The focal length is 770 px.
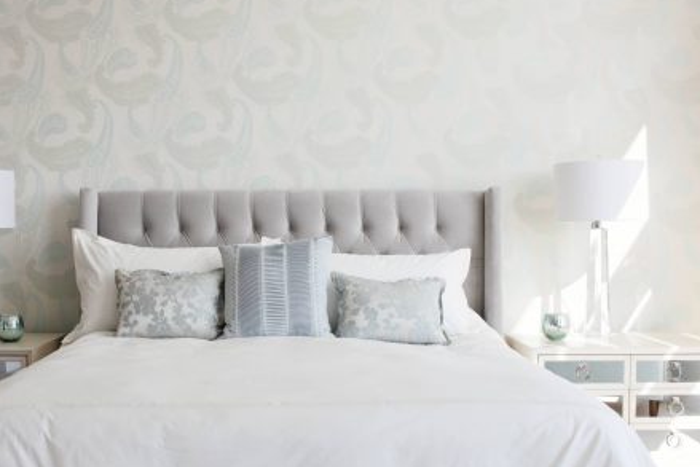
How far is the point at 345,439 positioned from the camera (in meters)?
1.99

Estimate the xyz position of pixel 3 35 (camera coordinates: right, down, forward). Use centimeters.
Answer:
(-173, -99, 380)

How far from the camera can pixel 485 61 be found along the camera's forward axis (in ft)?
12.8

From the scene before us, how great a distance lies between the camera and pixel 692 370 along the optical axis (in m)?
3.48

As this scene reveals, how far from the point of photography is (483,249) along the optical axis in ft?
12.5

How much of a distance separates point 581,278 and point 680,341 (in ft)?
1.83

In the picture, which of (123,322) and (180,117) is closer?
(123,322)

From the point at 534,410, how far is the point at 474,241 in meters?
1.79

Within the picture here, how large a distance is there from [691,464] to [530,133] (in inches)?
66.2

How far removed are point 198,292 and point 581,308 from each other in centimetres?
193

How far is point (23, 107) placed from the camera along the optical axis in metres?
3.80

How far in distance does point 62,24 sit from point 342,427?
2.77 meters

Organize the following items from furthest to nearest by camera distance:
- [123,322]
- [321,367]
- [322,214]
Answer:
[322,214]
[123,322]
[321,367]

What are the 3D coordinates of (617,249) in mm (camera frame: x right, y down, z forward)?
(1329, 82, 3957)

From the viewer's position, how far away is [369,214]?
3793 mm

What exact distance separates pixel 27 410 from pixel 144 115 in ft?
6.91

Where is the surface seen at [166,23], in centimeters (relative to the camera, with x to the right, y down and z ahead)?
(-91, -104, 384)

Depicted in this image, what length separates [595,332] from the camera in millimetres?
3800

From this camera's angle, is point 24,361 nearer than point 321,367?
No

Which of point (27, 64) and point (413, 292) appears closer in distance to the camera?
point (413, 292)

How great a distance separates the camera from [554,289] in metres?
3.93

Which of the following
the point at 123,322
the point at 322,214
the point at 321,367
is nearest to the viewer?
the point at 321,367

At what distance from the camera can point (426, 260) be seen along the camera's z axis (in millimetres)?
3561
